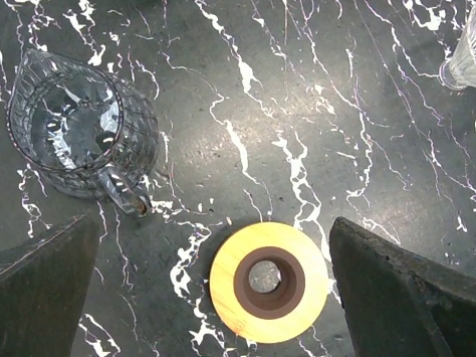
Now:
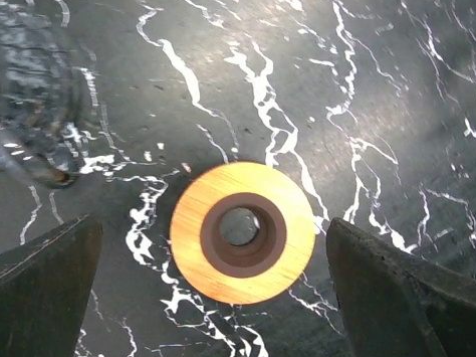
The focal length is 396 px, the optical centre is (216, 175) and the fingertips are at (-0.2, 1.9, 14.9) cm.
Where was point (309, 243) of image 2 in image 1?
[321, 300]
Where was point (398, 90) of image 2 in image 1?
[404, 185]
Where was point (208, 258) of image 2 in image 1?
[237, 297]
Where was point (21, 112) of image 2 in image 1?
[122, 157]
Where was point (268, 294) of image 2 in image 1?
[282, 336]
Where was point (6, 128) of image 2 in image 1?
[114, 166]
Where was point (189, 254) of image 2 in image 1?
[223, 291]
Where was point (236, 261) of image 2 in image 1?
[260, 304]
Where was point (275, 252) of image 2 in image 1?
[293, 301]
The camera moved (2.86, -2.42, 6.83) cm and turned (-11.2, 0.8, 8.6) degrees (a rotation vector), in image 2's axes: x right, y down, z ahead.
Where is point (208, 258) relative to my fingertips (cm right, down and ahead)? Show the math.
Same point in image 1: (237, 297)
Lens distortion: small
Corrected for the turn = (237, 297) rotated by (11.2, -0.8, -8.6) degrees = (242, 212)
Parallax in y = 212 - 258 = -46 px
Pixels from centre = 212 - 175 = 37 px
Depth = (focal length * move down - pixels from centre * move ahead) / parallax = (396 * (-2.42) - 37 * 6.83) / (-46) = (-958.32 - 252.71) / (-46) = -1211.03 / (-46) = 26.3 cm
Right of the camera = (x - centre x) * depth / focal length = (208 - 216) * 26.3 / 396 = -0.5 cm
Down from the camera = (y - centre y) * depth / focal length = (258 - 175) * 26.3 / 396 = 5.5 cm
From the fingertips = (right, down, depth) - fingertips = (-0.5, 5.5, 26.3) - (-0.2, 1.9, 14.9) = (-0.3, 3.6, 11.4) cm
Would the fingertips close on that exact spot? no
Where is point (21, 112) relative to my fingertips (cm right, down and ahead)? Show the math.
Same point in image 1: (122, 157)
Lens distortion: small
Corrected for the turn = (122, 157) rotated by (11.2, -0.8, -8.6) degrees = (106, 93)
Parallax in x = 106 - 21 = 85 px
Pixels from centre = 106 - 216 = -110 px
Depth = (focal length * move right - pixels from centre * move ahead) / parallax = (396 * 2.86 - (-110) * 6.83) / 85 = (1132.56 - (-751.3)) / 85 = 1883.86 / 85 = 22.2 cm
Right of the camera = (x - centre x) * depth / focal length = (21 - 216) * 22.2 / 396 = -10.9 cm
Down from the camera = (y - centre y) * depth / focal length = (112 - 175) * 22.2 / 396 = -3.5 cm
From the fingertips = (right, down, depth) - fingertips = (-10.9, -3.5, 22.2) - (-0.2, 1.9, 14.9) = (-10.7, -5.4, 7.3) cm
Would the fingertips close on that exact spot? no
